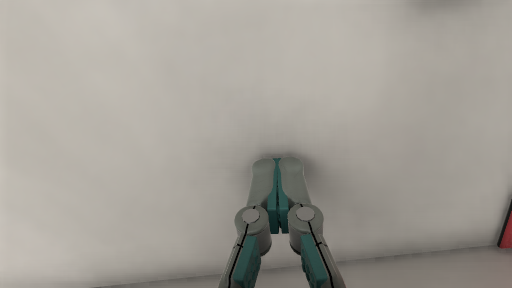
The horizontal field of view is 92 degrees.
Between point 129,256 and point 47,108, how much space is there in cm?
11.6

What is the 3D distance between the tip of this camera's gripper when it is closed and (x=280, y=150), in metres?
0.02

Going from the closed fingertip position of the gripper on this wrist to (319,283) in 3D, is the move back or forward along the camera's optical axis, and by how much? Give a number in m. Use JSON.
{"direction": "back", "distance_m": 0.047}

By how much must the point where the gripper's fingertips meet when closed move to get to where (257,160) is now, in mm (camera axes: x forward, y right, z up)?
(5, -10, 11)

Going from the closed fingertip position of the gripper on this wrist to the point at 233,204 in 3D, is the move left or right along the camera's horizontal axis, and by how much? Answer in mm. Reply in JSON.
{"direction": "left", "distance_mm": 24}

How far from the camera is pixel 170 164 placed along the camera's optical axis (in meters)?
0.13

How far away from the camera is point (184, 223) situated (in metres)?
0.16

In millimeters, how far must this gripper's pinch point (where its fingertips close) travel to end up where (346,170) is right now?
37

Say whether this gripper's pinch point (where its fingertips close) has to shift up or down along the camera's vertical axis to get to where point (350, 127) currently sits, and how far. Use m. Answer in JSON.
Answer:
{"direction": "up", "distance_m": 0.026}

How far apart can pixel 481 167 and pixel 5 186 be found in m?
0.26

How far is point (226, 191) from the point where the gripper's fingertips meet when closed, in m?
0.04

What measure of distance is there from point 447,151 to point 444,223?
0.171 feet

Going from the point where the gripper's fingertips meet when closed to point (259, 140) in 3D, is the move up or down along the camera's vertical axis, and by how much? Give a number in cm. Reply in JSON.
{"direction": "up", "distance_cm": 2.0}

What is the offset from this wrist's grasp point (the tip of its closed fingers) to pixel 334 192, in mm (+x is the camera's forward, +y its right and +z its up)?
(17, 32, -8)

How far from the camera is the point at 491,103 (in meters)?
0.10

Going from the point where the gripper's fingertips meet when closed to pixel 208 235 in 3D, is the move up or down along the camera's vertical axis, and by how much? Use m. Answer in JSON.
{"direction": "down", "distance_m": 0.041}

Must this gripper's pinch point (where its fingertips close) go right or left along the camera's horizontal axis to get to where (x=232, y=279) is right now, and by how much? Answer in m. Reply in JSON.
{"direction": "left", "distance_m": 0.018}

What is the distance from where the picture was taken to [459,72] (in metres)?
0.10

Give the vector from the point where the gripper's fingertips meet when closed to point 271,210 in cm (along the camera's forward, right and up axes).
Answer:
(-2.3, -0.5, -0.7)

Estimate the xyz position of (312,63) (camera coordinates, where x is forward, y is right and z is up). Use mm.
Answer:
(100, 23, 32)
